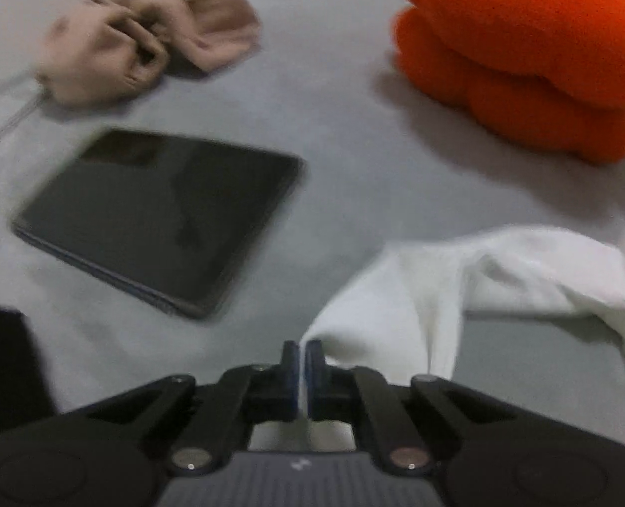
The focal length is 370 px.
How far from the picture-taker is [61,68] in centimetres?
35.5

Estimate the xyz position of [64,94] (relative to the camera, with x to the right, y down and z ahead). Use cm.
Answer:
(-34.0, -22.4, 40.1)

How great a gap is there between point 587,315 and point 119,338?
0.335 metres

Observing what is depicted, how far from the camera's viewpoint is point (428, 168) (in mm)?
324

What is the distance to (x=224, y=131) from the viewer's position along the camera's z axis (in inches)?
14.25

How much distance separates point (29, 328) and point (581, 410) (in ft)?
1.287

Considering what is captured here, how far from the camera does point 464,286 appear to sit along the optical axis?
8.64 inches

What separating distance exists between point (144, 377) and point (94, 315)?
0.210ft

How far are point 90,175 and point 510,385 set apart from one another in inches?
15.59

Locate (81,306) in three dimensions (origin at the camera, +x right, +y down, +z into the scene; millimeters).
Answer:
(-164, 37, 230)

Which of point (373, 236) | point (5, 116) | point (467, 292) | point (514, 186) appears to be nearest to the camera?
point (467, 292)

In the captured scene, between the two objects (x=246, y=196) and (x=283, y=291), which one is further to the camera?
(x=246, y=196)

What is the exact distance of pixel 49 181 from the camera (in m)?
0.318

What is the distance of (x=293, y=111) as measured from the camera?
38.4 cm

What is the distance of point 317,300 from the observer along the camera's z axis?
237mm

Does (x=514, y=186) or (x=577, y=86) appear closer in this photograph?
(x=577, y=86)

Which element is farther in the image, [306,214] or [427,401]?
[306,214]

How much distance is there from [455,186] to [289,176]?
14.5 centimetres

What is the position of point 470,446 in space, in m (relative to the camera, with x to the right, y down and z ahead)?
(0.030, 0.036, 0.060)

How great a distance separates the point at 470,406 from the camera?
0.265 feet

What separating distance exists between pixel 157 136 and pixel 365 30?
0.445m

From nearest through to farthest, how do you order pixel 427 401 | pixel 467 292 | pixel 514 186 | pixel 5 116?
1. pixel 427 401
2. pixel 467 292
3. pixel 514 186
4. pixel 5 116

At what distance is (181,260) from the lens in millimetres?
253
